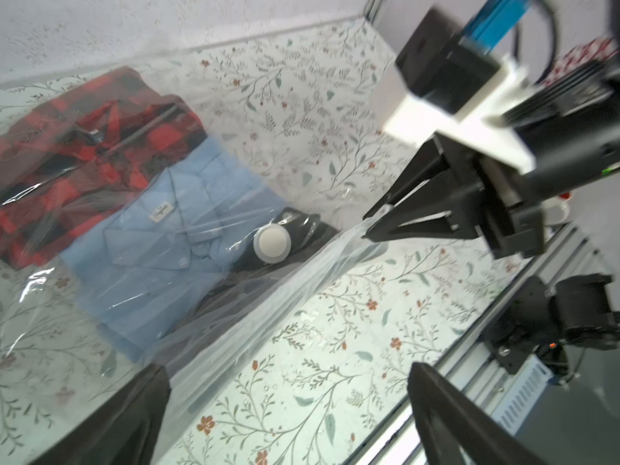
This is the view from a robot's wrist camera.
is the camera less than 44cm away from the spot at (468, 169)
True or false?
True.
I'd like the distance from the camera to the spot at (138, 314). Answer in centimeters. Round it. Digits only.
32
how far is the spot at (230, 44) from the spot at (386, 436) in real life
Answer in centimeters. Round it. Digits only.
72
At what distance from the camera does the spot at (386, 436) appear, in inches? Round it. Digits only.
14
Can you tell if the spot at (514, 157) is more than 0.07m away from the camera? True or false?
True.
